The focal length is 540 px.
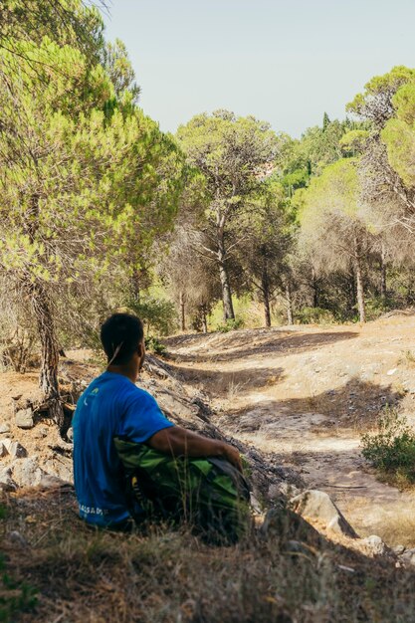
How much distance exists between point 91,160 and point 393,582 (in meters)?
6.31

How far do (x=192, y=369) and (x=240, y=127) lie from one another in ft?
42.1

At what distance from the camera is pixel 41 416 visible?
281 inches

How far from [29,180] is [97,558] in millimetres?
5396

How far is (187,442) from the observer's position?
9.46 feet

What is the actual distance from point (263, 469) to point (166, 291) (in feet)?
76.6

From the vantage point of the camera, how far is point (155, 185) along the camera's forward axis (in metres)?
9.76

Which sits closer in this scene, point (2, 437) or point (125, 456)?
point (125, 456)

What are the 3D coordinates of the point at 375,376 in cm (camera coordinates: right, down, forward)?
(417, 162, 1335)

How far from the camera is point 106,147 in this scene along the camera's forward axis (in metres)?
7.41

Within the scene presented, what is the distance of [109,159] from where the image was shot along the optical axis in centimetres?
764

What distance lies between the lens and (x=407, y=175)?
20422 millimetres

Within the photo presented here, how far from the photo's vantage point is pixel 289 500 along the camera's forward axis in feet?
12.5

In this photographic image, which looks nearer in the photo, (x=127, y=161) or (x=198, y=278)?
(x=127, y=161)

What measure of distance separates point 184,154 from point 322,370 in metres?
8.27

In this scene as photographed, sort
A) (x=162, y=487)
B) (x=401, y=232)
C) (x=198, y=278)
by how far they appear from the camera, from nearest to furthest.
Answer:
1. (x=162, y=487)
2. (x=401, y=232)
3. (x=198, y=278)

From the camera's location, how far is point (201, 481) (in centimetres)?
293

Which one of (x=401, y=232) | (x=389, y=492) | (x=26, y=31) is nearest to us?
(x=26, y=31)

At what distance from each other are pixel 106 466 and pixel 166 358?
49.8 feet

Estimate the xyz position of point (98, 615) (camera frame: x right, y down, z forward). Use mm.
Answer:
(-441, 1225, 2170)

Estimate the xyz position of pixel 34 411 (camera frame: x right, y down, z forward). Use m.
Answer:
(-2.26, 1.31, 7.03)

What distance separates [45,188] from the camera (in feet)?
22.5

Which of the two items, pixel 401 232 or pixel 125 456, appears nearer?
pixel 125 456
